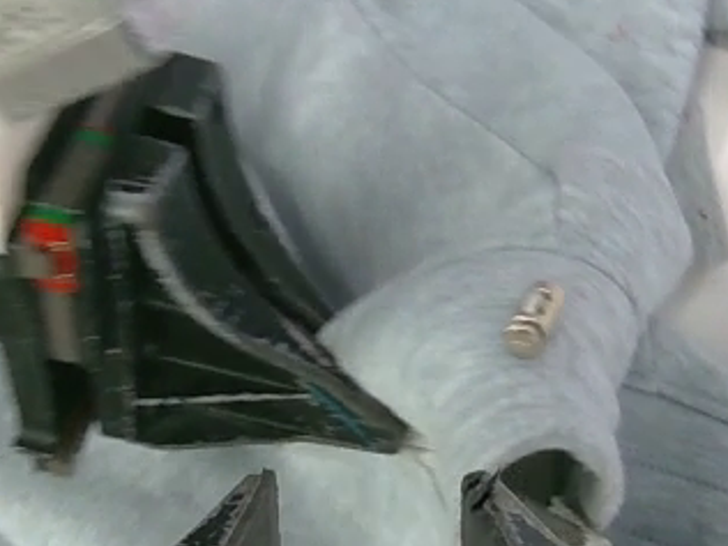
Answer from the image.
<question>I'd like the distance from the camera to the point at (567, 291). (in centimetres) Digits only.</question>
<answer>23.5</answer>
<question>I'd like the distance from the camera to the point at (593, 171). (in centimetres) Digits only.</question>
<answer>27.7</answer>
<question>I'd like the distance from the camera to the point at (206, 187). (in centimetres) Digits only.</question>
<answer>21.4</answer>
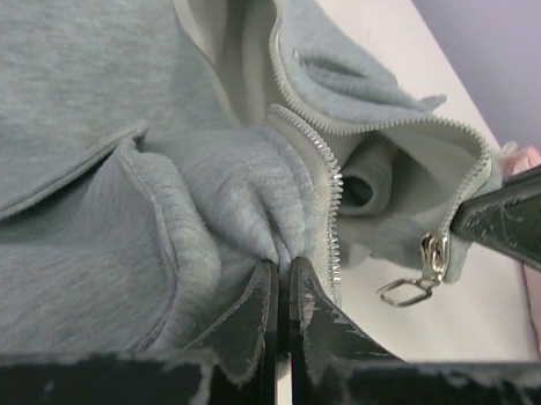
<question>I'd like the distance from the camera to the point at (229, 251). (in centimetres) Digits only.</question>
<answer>14.6</answer>
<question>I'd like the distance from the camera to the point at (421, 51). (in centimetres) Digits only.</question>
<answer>66.5</answer>
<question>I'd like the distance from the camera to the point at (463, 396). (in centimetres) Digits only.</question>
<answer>3.1</answer>
